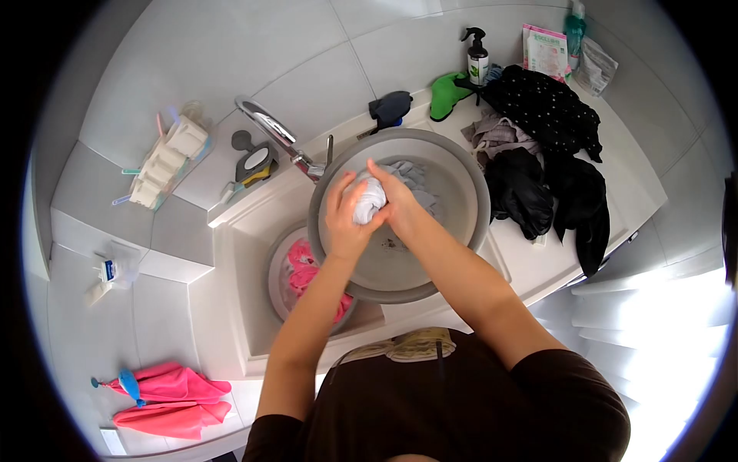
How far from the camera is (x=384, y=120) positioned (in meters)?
0.571

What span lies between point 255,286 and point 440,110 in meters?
0.794

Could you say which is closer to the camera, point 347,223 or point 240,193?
point 347,223

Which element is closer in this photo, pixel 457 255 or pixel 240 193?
pixel 457 255

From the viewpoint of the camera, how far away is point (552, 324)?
123.2 cm

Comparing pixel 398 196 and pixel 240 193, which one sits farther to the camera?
pixel 240 193

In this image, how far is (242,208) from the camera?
0.736 m

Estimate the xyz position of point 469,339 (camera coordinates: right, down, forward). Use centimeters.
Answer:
(10.5, 12.5, 24.5)

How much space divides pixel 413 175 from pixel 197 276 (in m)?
0.870

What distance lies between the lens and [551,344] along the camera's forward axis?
0.189 m

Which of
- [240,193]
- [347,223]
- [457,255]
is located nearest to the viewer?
[457,255]

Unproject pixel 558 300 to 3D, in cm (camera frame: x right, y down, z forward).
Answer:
(109.5, 41.6, 111.2)

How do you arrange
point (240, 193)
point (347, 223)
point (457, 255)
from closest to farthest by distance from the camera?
point (457, 255) → point (347, 223) → point (240, 193)

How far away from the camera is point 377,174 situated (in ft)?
1.293

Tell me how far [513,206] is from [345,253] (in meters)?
0.341

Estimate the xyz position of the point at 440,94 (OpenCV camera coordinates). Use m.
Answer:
(0.169, -0.391, 0.572)

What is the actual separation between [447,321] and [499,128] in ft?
1.495

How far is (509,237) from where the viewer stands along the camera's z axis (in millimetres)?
462

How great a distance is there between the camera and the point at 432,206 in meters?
0.501

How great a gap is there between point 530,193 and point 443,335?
1.097 ft

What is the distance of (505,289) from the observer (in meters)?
0.284

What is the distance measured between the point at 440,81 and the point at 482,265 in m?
0.540

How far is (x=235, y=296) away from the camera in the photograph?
0.656 m
